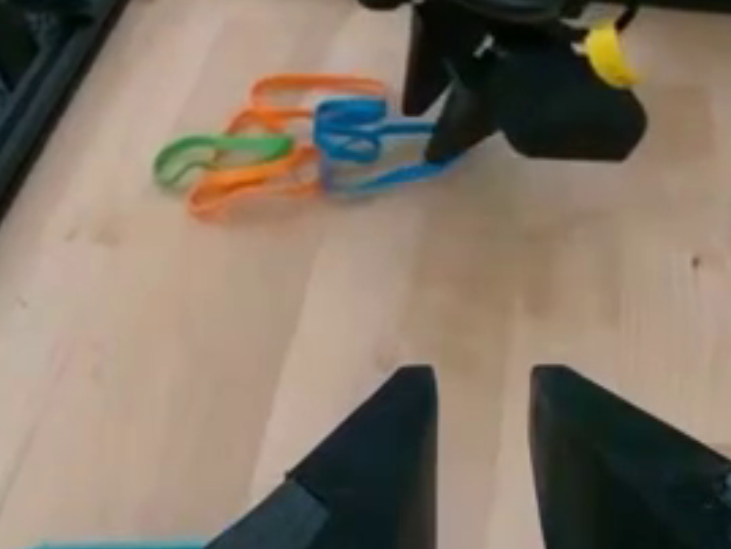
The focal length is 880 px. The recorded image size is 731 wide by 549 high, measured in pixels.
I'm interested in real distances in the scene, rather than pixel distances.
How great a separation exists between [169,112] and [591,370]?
263mm

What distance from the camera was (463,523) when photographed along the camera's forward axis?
0.335 metres

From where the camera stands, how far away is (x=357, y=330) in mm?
390

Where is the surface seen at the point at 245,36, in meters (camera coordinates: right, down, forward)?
(-0.069, -0.139, 0.516)

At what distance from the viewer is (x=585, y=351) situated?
1.240 ft

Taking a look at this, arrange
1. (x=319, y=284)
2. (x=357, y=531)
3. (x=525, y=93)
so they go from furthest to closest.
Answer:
(x=319, y=284) → (x=525, y=93) → (x=357, y=531)

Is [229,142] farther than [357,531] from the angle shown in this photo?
Yes

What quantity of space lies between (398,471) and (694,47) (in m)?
0.478

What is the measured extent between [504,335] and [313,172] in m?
0.133

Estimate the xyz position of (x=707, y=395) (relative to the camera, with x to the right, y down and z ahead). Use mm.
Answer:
(143, 50, 362)

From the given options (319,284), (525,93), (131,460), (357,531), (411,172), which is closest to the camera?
(357,531)

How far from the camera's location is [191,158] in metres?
0.458

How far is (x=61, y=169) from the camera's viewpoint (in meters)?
0.459

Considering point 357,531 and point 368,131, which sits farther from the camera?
point 368,131

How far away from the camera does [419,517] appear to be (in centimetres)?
7.8

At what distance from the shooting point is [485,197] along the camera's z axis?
433mm

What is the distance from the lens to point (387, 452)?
3.11 inches

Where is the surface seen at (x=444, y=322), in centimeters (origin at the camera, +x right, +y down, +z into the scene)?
(3.5, 2.1, 39.1)

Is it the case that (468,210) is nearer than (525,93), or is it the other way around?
(525,93)

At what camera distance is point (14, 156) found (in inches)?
17.63

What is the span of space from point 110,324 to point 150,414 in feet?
0.170

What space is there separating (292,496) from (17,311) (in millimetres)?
369

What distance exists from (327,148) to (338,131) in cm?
1.3
